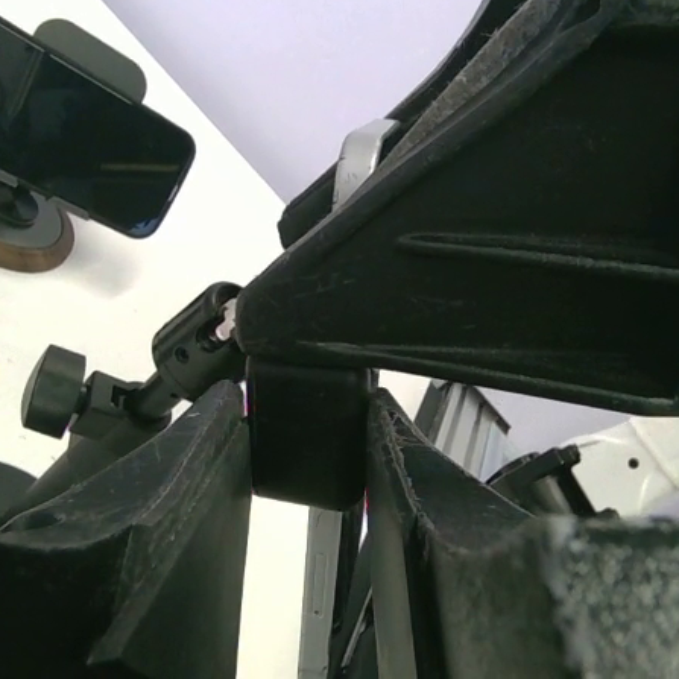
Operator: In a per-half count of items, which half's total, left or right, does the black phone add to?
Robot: Left.
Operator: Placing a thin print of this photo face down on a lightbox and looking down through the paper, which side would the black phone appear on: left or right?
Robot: Right.
